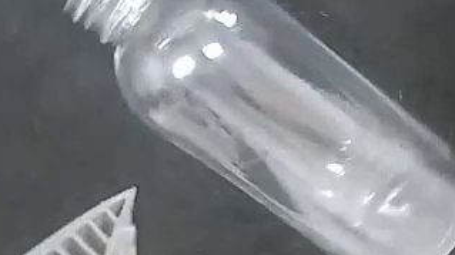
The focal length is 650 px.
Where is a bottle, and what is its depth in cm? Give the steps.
Location: (217, 67)
Endpoints: (222, 174), (317, 41)
Size in pixels = √((317 - 222)² + (174 - 41)²) = 163 px
Real size ≈ 4.9 cm
Distance from the camera = focal length × real size / size in pixels = 650 × 4.9 / 163 = 19.5 cm
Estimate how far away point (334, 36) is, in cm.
17.7
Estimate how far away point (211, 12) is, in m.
0.173
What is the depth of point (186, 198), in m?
0.201
